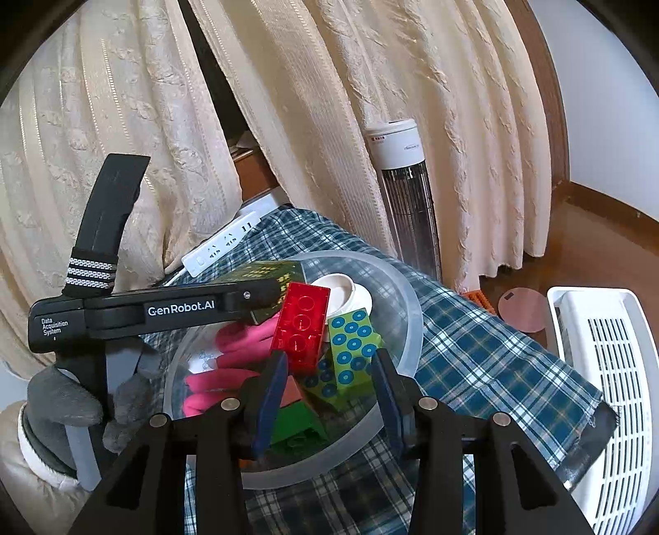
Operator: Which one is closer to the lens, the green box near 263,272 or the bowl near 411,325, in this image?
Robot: bowl
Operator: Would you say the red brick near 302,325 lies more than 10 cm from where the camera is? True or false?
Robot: true
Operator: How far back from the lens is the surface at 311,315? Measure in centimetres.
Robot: 17.4
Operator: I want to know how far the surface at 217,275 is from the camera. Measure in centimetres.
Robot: 41.6
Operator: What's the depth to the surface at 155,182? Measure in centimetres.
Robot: 42.2
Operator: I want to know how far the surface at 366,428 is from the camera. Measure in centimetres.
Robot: 10.7
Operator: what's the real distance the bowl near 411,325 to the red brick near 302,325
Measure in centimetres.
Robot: 7.1
